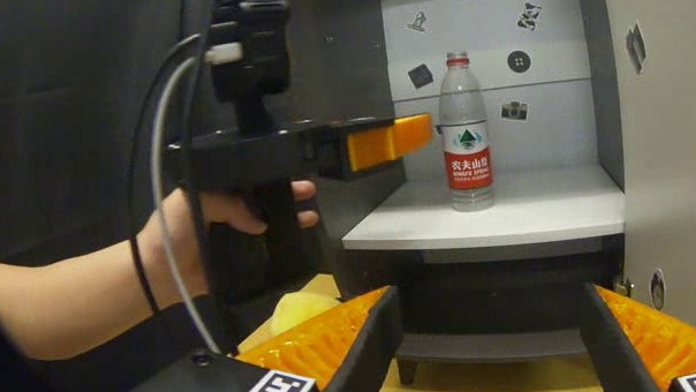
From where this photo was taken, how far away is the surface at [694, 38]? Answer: Somewhere near 115 millimetres.
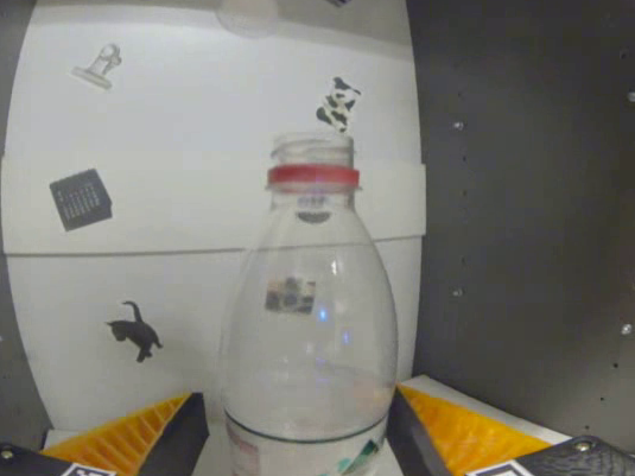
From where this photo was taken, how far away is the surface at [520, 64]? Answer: Somewhere near 238 millimetres.
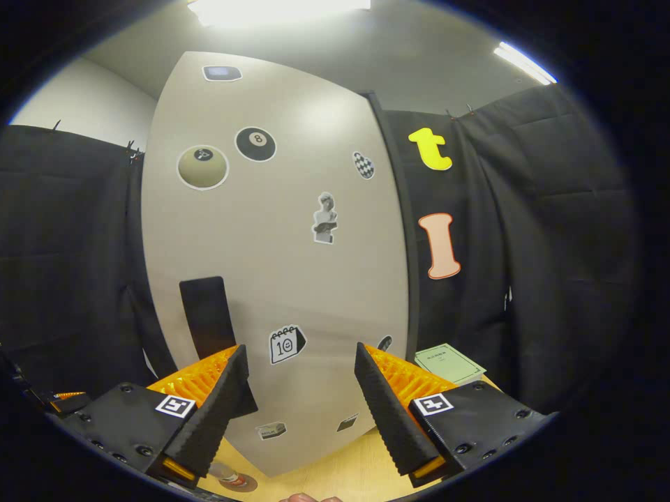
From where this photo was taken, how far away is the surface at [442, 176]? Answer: Somewhere near 911 millimetres.
